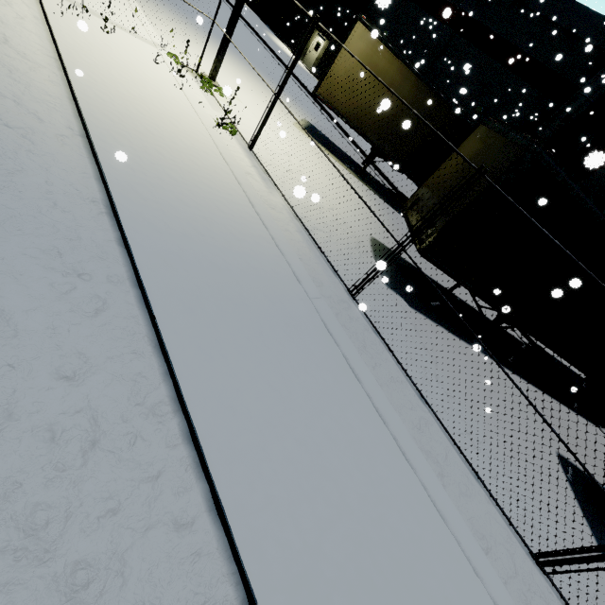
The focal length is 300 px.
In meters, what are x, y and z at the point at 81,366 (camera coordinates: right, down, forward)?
(-1.96, 0.57, 2.69)

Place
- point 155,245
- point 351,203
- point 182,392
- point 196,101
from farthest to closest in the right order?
point 351,203 > point 196,101 > point 155,245 > point 182,392

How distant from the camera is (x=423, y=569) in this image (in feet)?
10.5

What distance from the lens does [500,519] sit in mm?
4637

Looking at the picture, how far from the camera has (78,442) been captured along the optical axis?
235cm

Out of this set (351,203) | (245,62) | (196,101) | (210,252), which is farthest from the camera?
(245,62)

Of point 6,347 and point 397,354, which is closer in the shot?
point 6,347

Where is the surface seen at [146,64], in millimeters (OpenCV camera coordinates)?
(-3723, -5658, 7199)

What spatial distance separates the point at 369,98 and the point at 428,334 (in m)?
9.60

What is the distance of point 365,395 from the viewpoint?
436cm

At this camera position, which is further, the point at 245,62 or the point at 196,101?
the point at 245,62

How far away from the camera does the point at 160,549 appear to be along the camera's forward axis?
7.37 feet

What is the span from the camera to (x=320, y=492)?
309cm

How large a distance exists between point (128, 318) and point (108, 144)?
3.09 meters

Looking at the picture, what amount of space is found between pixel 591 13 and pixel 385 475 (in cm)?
2428

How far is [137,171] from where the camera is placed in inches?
179

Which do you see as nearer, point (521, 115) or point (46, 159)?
point (46, 159)

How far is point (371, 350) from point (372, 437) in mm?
1803

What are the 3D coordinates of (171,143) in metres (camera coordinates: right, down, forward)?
(-2.44, -2.97, 5.63)

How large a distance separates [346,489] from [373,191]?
507 inches

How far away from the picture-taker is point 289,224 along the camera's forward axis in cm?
668

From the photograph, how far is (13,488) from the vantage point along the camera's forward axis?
202 cm

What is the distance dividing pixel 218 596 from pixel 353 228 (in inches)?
335
